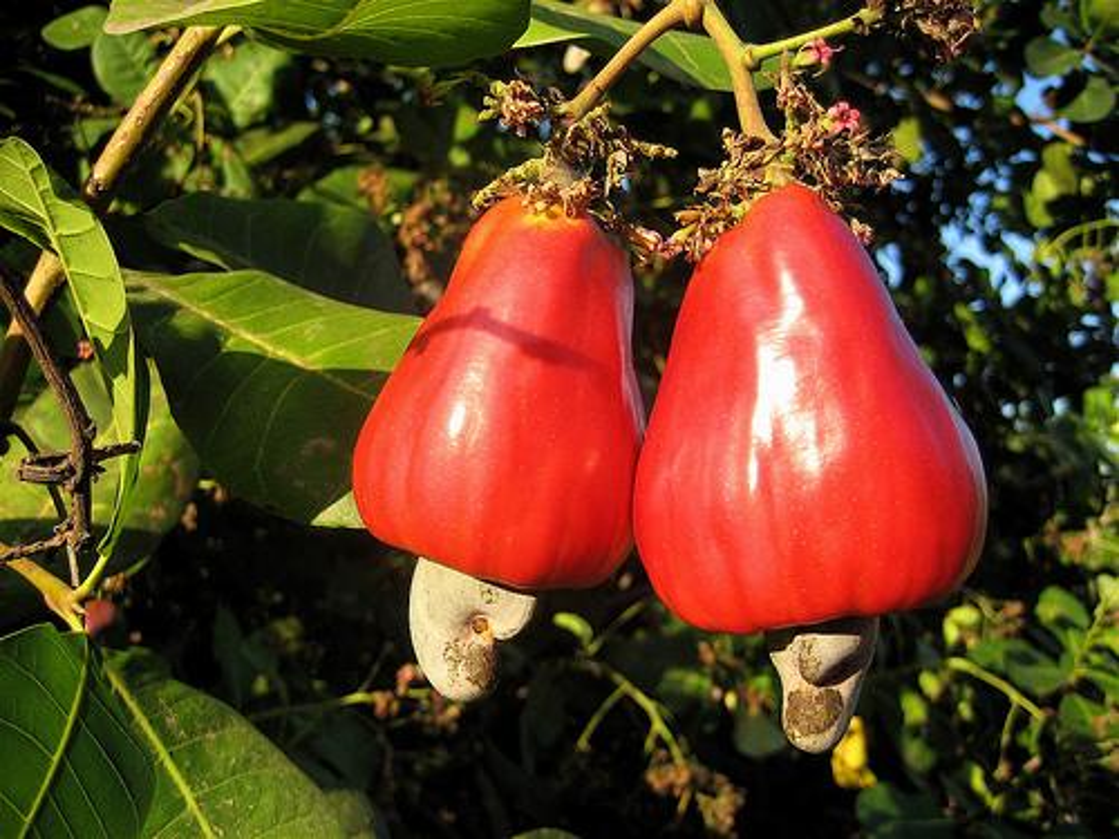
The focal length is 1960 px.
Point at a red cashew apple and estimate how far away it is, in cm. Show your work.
Pixel: (804, 457)
Endpoints: (777, 193), (831, 743)
Apparent size = sqrt((831 - 777)^2 + (743 - 193)^2) = 553 px
Actual size: about 9.2 cm
Depth = focal length * actual size / apparent size = 1960 * 9.2 / 553 = 32.6 cm
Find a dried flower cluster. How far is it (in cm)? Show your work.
Pixel: (786, 159)
Endpoints: (668, 242), (867, 128)
Apparent size = sqrt((867 - 668)^2 + (242 - 128)^2) = 229 px
Actual size: about 4.1 cm
Depth = focal length * actual size / apparent size = 1960 * 4.1 / 229 = 35.1 cm
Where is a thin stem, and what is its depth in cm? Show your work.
Pixel: (148, 112)
Endpoints: (86, 202), (207, 27)
Apparent size = sqrt((207 - 86)^2 + (202 - 27)^2) = 213 px
Actual size: about 4.3 cm
Depth = focal length * actual size / apparent size = 1960 * 4.3 / 213 = 39.6 cm
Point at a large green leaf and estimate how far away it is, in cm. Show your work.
Pixel: (269, 381)
Endpoints: (155, 274), (359, 524)
Apparent size = sqrt((359 - 155)^2 + (524 - 274)^2) = 323 px
Actual size: about 6.5 cm
Depth = focal length * actual size / apparent size = 1960 * 6.5 / 323 = 39.4 cm
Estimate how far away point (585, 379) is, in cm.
34.0
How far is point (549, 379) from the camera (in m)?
0.337
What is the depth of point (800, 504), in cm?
31.9
